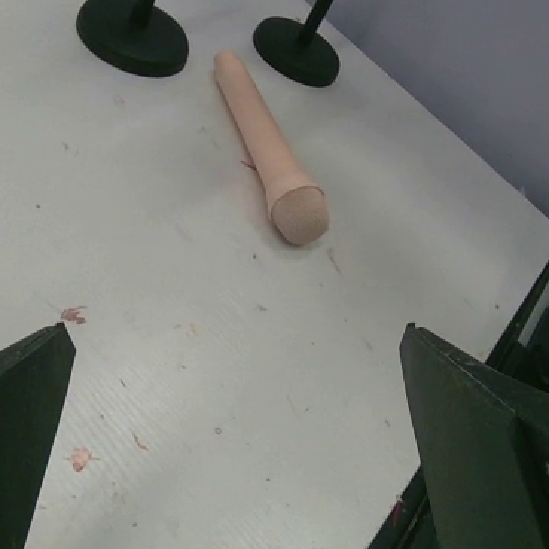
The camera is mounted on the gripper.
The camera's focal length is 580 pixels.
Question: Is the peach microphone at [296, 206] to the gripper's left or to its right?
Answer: Relative to the gripper, the peach microphone at [296, 206] is on the right.

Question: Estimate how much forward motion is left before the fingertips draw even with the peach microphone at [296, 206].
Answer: Moving straight along its axis, the tool tip reaches the level of the peach microphone at [296, 206] after 259 mm.

